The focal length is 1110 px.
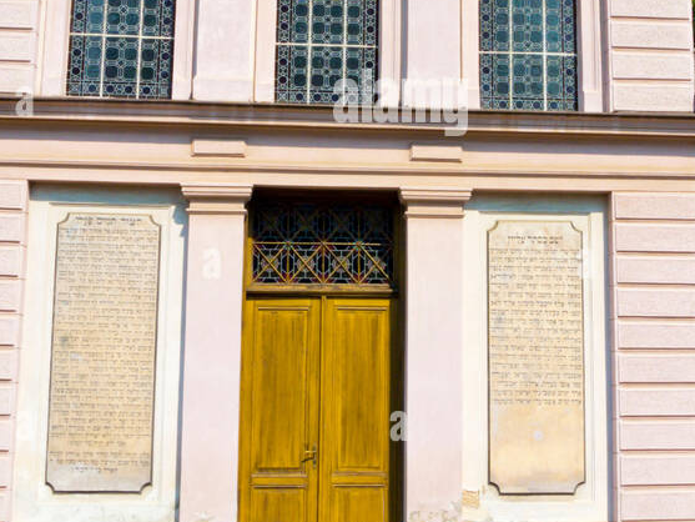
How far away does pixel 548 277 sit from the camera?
10.2 m

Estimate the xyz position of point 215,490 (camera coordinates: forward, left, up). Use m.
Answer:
(9.77, 1.12, -1.95)

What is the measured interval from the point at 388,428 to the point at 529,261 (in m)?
1.99

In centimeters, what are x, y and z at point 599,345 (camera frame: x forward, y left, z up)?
(1017, -232, -77)

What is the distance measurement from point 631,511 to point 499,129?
360 centimetres

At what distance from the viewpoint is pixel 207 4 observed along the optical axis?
398 inches

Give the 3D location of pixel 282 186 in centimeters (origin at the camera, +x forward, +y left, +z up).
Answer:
(1000, 58, 68)

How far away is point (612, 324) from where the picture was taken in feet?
33.3

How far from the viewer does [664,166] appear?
10222 millimetres

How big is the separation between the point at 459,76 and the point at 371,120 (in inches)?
38.4

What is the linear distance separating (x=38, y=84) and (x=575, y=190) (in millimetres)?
5006

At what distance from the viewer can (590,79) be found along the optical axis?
34.0 feet

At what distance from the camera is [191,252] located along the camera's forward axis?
9908 millimetres

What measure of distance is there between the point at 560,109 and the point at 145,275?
13.6ft

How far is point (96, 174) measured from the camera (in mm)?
9909

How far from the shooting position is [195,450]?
9775mm

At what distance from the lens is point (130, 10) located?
33.8 feet

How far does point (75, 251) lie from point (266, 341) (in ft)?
6.15
